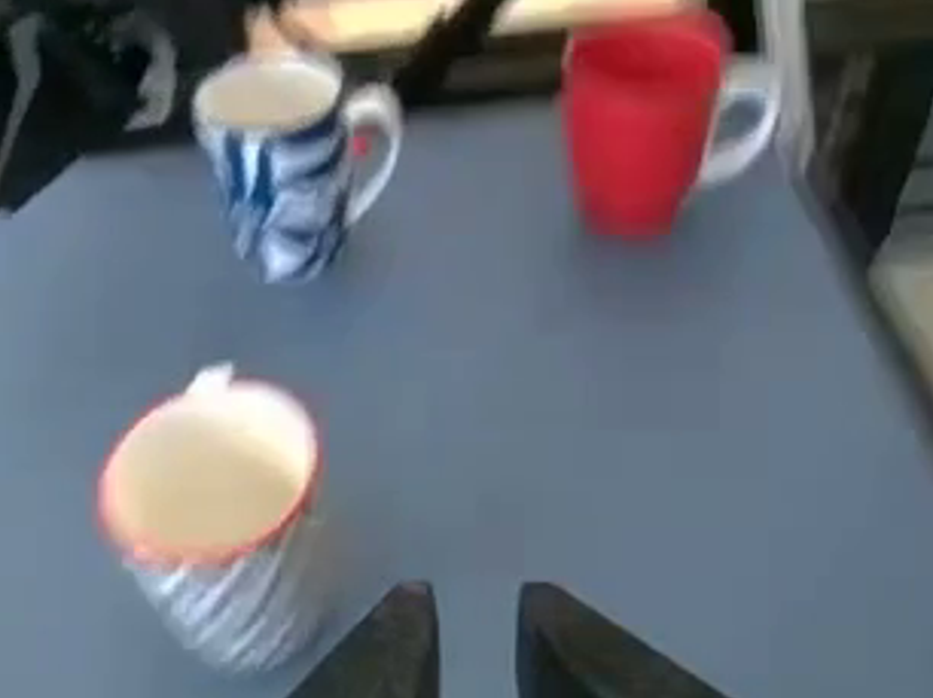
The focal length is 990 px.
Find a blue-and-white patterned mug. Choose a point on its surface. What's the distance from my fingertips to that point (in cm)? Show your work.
Where the fingertips would meet: pixel (478, 624), depth ~ 11.0 cm
Blue-and-white patterned mug: pixel (278, 111), depth ~ 53.6 cm
Ahead = object depth - fingertip depth = 53.6 - 11.0 = 42.6 cm
Right of the fingertips ~ -6.9 cm
Down from the fingertips ~ -20.4 cm
Distance = sqrt(ahead**2 + right**2 + down**2) = sqrt(42.6**2 + (-6.9)**2 + (-20.4)**2) = 47.7 cm
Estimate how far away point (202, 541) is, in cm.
37.7
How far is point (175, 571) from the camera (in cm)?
36.5
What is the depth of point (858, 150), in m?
0.755
